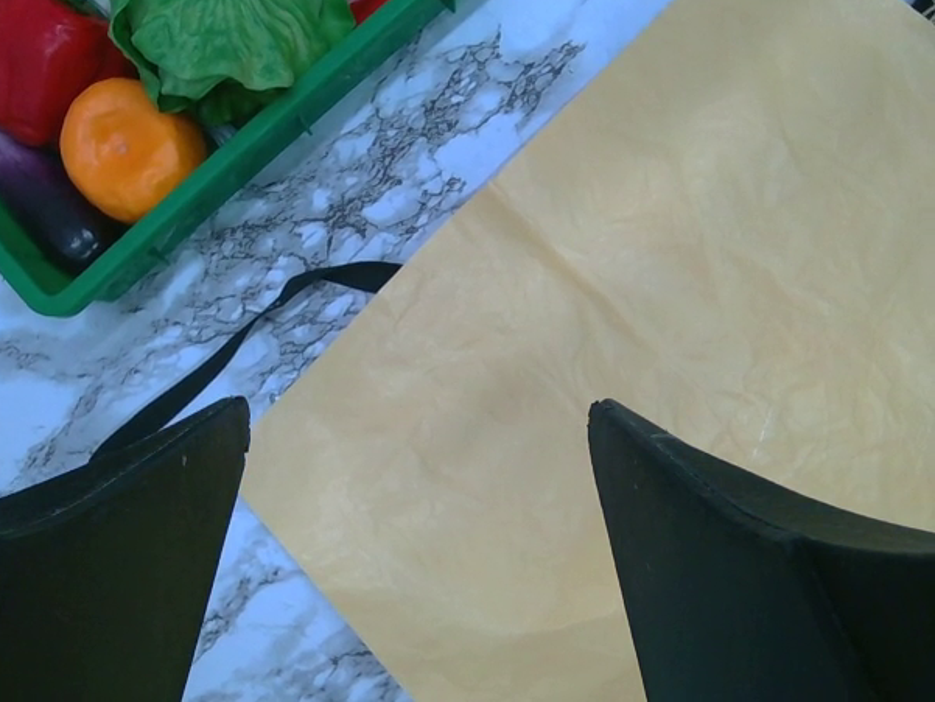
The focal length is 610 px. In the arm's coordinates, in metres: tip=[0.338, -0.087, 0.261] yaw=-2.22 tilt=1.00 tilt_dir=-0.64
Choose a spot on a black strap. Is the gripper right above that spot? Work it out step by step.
Black strap: at (366, 274)
Spot straight below the gripper: (441, 411)
Error right in the image ≈ -0.048 m
Error up in the image ≈ 0.088 m
Image right, in the arm's axes = (cos(yaw), sin(yaw)) = (cos(-2.22), sin(-2.22)) = (-0.605, -0.797)
Image up, in the arm's axes = (-sin(yaw), cos(yaw)) = (0.797, -0.605)
Move = error right × image right + error up × image up = -0.048 × (-0.605, -0.797) + 0.088 × (0.797, -0.605) = (0.099, -0.015) m
Target = tip + move = (0.338, -0.087) + (0.099, -0.015) = (0.437, -0.102) m
Length of the move = √(0.099² + (-0.015)²) = 0.100 m
Lined up (within 0.02 m)? 0.100 ≥ 0.02, so no
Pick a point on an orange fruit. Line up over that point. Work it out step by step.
Orange fruit: at (128, 153)
Spot straight below the gripper: (441, 411)
Error right in the image ≈ -0.176 m
Error up in the image ≈ 0.148 m
Image right, in the arm's axes = (cos(yaw), sin(yaw)) = (cos(-2.22), sin(-2.22)) = (-0.605, -0.797)
Image up, in the arm's axes = (-sin(yaw), cos(yaw)) = (0.797, -0.605)
Move = error right × image right + error up × image up = -0.176 × (-0.605, -0.797) + 0.148 × (0.797, -0.605) = (0.224, 0.051) m
Target = tip + move = (0.338, -0.087) + (0.224, 0.051) = (0.562, -0.036) m
Length of the move = √(0.224² + 0.051²) = 0.230 m
Lined up already (within 0.02 m)? 0.230 ≥ 0.02, so no
